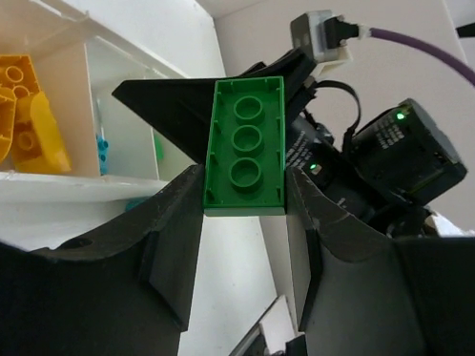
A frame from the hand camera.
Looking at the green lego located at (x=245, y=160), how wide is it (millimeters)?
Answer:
Around 30 millimeters, I'd say.
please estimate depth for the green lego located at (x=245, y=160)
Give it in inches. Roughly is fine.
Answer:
The green lego located at (x=245, y=160) sits about 6 inches away.
